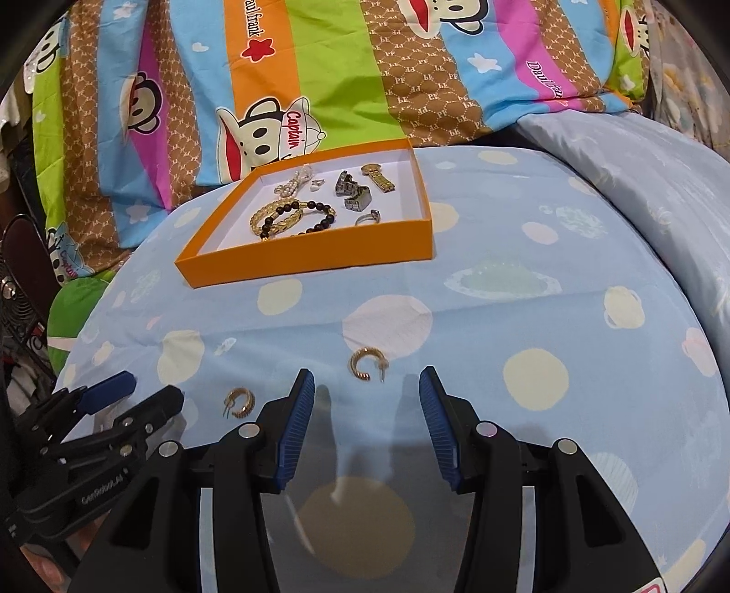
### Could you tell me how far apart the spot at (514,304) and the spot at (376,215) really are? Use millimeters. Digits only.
133

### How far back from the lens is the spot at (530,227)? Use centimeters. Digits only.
19.1

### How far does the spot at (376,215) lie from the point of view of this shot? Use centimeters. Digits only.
22.7

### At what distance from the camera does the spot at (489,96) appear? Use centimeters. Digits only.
33.7

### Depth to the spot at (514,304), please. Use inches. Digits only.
5.8

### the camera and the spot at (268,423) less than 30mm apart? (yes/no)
no

